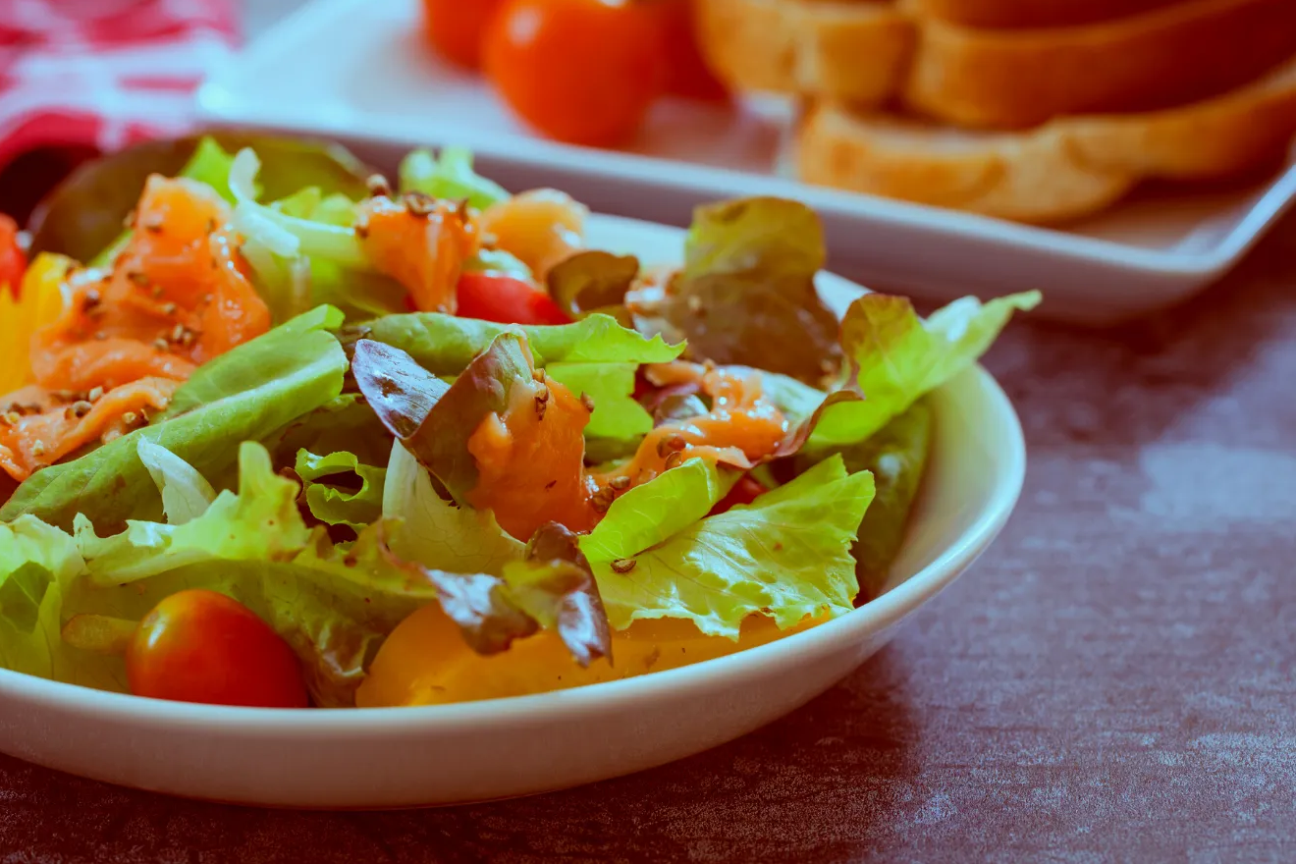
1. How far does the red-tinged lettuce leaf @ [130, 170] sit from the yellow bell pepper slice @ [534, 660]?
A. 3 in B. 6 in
B.
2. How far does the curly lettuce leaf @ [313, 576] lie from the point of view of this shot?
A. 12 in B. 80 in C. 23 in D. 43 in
A.
